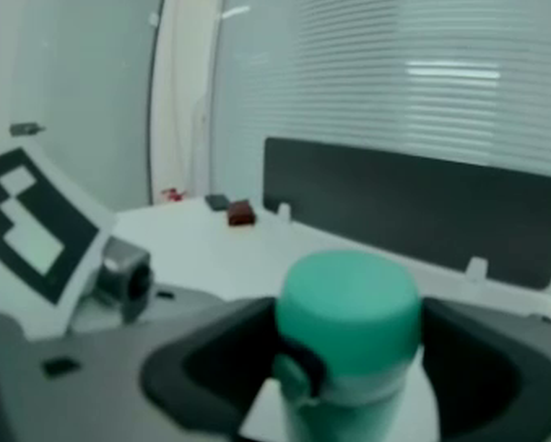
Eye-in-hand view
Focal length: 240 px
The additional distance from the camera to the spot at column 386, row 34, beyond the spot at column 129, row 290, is 32 cm.
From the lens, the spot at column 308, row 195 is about 67 cm away.
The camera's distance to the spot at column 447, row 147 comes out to 41 cm.
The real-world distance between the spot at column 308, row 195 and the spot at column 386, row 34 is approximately 47 cm.
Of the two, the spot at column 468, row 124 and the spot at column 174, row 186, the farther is the spot at column 174, row 186.
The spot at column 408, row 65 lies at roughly 42 cm from the camera.
